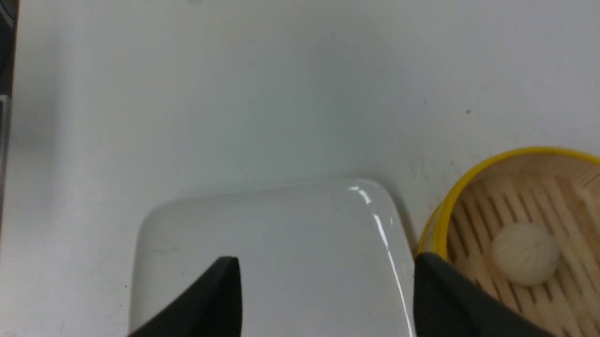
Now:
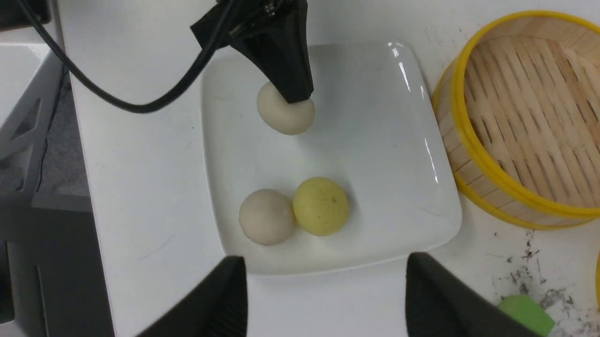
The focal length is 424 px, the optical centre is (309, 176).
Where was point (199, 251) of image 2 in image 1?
out of view
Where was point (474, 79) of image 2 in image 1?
[466, 230]
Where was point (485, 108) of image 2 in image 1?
[480, 267]
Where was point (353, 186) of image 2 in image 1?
out of view
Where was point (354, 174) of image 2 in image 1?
out of view
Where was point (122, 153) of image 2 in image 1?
[36, 319]
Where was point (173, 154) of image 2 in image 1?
[95, 321]
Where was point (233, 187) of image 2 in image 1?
out of view
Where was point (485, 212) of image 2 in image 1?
out of view
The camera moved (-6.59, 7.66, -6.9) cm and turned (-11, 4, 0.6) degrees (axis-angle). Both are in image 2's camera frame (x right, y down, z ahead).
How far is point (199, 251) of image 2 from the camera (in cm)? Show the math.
Match in image 1: out of view, so can't triangulate
Depth by eye: about 39.9 cm
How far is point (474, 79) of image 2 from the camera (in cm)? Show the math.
Match in image 1: (466, 230)
Lens distortion: small
With the camera's turn undone = (466, 230) rotated by (11, -4, -0.6) degrees = (432, 146)
Disparity in y = 146 - 79 = 67 px
Pixels from centre = 146 - 176 = -30 px
Depth = (focal length * move down - pixels from centre * move ahead) / disparity = (424 * 7.66 - (-30) * (-6.9)) / 67 = (3247.84 - 207) / 67 = 3040.84 / 67 = 45.4 cm
